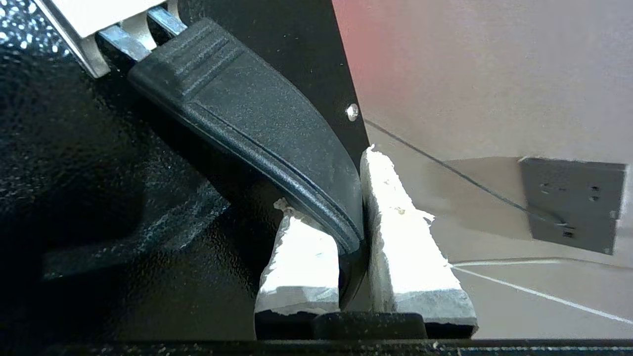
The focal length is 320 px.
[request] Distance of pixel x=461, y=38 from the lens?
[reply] Around 302 millimetres
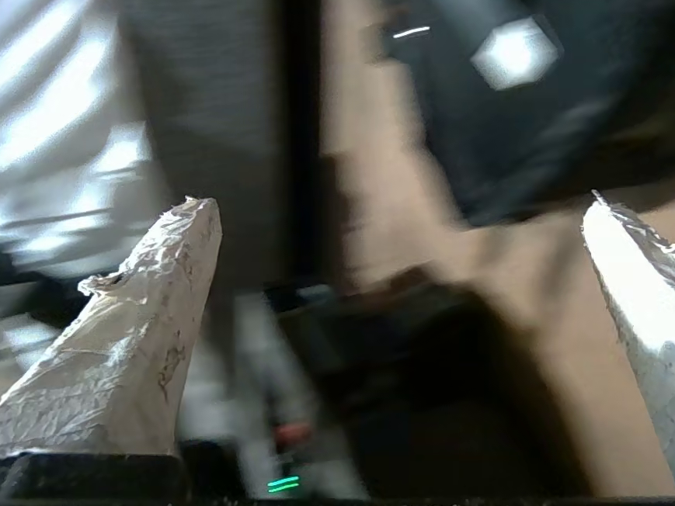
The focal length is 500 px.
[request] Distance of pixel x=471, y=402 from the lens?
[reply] Around 537 millimetres
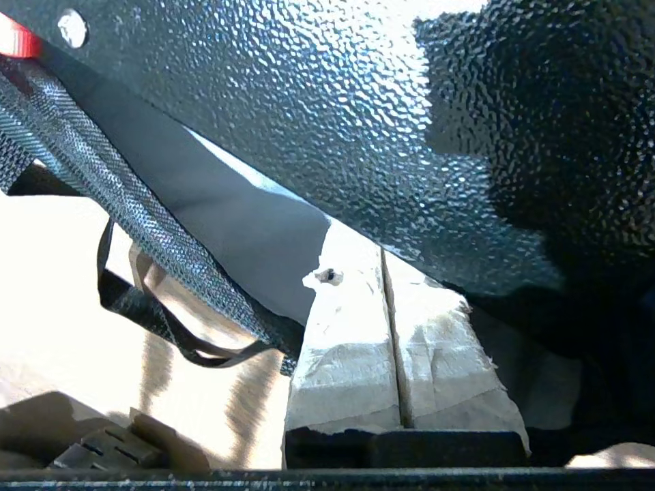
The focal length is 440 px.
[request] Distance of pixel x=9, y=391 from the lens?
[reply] Around 486 millimetres
